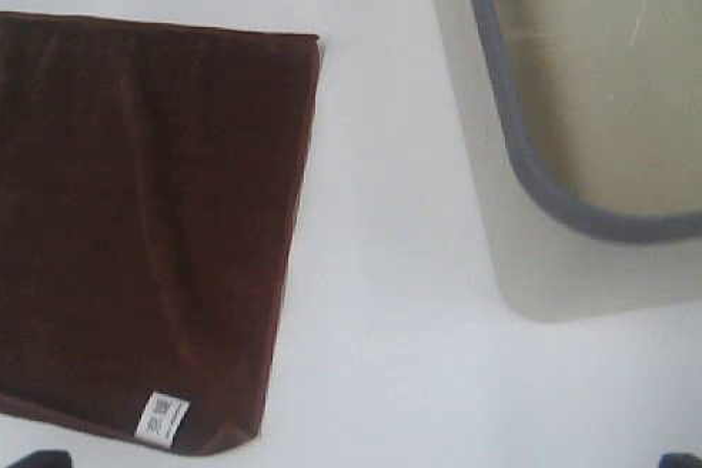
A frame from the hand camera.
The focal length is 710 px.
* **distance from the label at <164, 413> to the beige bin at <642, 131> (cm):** 38
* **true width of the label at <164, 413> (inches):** 1
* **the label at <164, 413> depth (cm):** 46
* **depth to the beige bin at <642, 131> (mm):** 505
